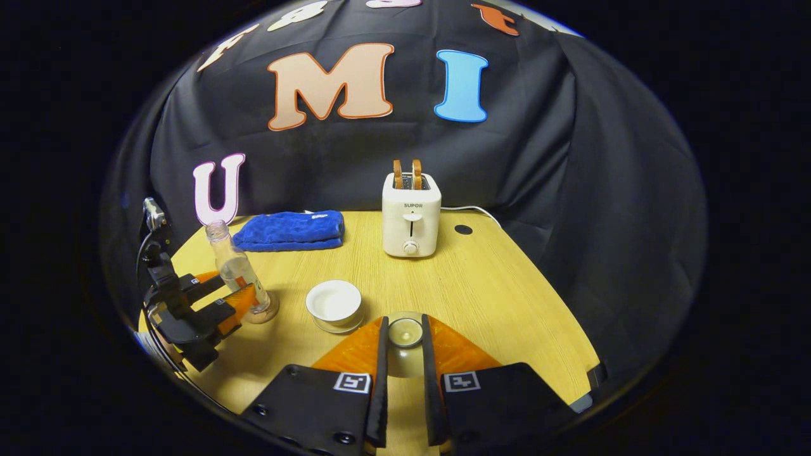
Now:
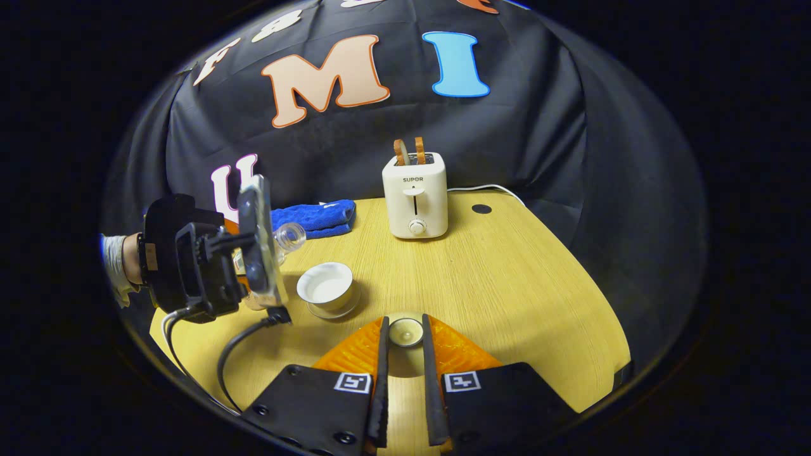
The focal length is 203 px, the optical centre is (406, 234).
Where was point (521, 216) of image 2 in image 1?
[498, 237]
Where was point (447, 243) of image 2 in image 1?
[435, 262]
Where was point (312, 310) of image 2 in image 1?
[318, 323]
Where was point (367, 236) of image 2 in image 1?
[359, 251]
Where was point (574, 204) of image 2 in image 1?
[544, 226]
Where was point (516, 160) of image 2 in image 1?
[498, 185]
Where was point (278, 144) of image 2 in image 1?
[269, 146]
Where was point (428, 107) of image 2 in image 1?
[426, 127]
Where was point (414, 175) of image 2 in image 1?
[414, 201]
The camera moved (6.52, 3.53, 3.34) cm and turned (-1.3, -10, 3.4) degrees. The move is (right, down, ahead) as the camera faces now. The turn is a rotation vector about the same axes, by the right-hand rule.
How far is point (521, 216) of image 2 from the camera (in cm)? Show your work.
Match in image 1: (498, 237)
Lens distortion: too large to triangulate
Depth by eye ~ 47.0 cm
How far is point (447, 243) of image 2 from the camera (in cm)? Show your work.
Match in image 1: (435, 262)
Lens distortion: small
With the camera's turn undone = (435, 262) rotated by (1.3, 10, -3.4) degrees = (474, 255)
Parallax in x = 474 - 447 = 27 px
Pixels from centre = 474 - 406 = 68 px
Depth = (focal length * move right - pixels from centre * move ahead) / parallax = (203 * 6.52 - 68 * 3.34) / 27 = (1323.56 - 227.12) / 27 = 1096.44 / 27 = 40.6 cm
